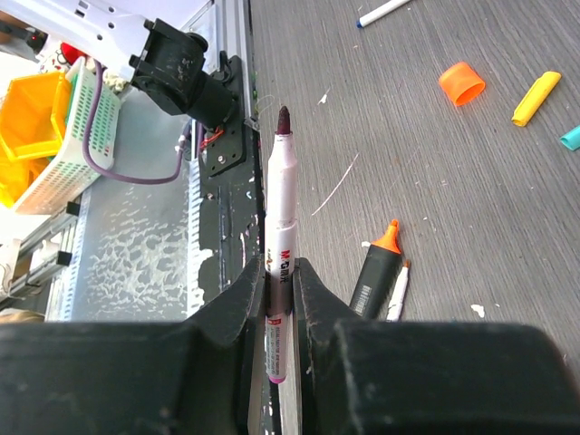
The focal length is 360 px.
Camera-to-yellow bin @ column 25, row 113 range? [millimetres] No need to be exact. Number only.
741
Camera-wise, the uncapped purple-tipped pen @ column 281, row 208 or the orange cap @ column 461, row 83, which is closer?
uncapped purple-tipped pen
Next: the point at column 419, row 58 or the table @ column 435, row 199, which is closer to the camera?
table @ column 435, row 199
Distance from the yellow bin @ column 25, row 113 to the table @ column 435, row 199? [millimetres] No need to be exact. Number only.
831
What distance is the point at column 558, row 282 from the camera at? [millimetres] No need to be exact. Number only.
232
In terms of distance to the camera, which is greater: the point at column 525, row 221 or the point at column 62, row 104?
point at column 62, row 104
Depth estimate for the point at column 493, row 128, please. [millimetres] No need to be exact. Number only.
287
